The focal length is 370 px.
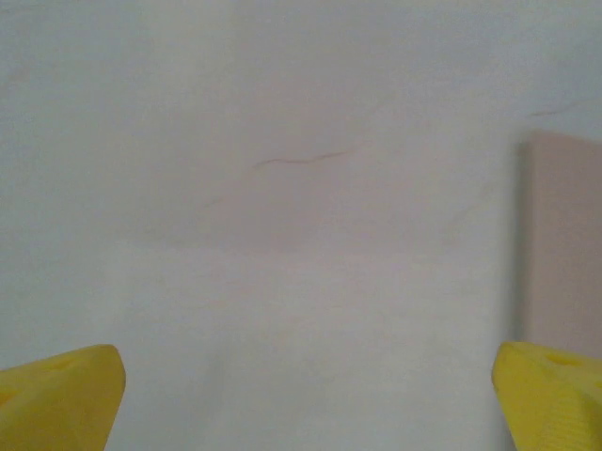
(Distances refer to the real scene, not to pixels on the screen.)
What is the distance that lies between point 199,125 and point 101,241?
0.380 ft

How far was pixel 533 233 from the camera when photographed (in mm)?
294

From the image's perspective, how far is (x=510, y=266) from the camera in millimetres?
283

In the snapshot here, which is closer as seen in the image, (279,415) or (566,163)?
(279,415)

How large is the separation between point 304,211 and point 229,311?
9.1cm

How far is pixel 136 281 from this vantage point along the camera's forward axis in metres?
0.26

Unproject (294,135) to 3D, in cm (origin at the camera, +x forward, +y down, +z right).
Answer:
(30.1, -7.3, -0.5)

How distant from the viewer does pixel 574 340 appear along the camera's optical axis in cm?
27.0

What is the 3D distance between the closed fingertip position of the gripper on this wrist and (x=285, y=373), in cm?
16.6

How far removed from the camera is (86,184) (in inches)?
10.77

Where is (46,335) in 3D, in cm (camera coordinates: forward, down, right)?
(24.1, 7.3, -16.8)

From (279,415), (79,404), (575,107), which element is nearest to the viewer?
(79,404)

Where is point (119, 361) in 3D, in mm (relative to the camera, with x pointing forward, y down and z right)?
(96, 36, -47)

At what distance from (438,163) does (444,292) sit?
0.347 feet

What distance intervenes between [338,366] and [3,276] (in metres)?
0.24

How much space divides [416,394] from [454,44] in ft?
1.01

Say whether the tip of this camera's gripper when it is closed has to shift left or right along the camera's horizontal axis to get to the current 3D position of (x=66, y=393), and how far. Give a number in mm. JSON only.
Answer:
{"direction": "left", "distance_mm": 49}

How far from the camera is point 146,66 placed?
30.9cm

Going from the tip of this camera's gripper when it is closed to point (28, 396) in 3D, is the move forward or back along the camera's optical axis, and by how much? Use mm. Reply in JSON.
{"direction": "back", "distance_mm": 26}

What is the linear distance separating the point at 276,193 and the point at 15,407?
229 mm

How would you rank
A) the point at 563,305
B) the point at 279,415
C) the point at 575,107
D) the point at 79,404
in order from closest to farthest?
1. the point at 79,404
2. the point at 279,415
3. the point at 563,305
4. the point at 575,107

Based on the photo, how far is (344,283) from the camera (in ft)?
0.88

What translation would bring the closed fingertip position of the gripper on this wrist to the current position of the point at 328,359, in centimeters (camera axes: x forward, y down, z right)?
(15.8, 5.7, 1.7)

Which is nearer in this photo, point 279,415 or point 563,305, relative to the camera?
point 279,415

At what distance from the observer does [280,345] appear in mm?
252

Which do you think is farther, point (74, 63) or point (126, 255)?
point (74, 63)

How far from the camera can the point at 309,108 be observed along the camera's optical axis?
31.0cm
